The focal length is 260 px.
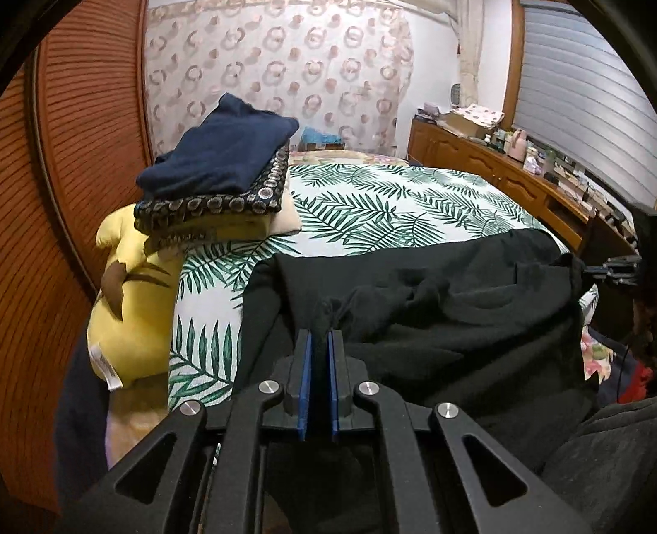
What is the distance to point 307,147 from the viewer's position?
1909mm

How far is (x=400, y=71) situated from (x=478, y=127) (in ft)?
2.847

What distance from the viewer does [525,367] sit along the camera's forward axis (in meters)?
0.140

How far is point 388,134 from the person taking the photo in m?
2.070

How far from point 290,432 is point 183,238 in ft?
0.884

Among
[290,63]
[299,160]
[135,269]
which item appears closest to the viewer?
[135,269]

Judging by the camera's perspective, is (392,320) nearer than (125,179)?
Yes

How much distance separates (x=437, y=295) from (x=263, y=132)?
0.298 meters

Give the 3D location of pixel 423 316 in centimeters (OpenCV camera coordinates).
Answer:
(6.8, 3.5, 17.2)

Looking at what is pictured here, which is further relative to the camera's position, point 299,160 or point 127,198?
point 299,160

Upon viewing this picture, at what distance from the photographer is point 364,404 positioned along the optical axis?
0.232 ft

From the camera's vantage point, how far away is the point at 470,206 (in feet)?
1.344

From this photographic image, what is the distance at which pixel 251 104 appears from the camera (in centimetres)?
168.4

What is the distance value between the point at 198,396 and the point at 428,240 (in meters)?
0.297

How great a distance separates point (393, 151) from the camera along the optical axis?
2.183m

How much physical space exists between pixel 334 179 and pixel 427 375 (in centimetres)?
36.7

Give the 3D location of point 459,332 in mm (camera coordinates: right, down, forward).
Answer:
(94, 46, 162)

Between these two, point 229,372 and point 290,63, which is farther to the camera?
point 290,63

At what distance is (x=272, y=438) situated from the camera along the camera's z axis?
2.43 inches

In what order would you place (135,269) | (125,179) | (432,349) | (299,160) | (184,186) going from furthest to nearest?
(299,160)
(125,179)
(135,269)
(184,186)
(432,349)

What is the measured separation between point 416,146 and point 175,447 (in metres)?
2.507

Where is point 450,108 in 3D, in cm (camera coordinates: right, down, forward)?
(114.6, -149.3, 186.1)

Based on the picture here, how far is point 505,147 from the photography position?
143.8 centimetres
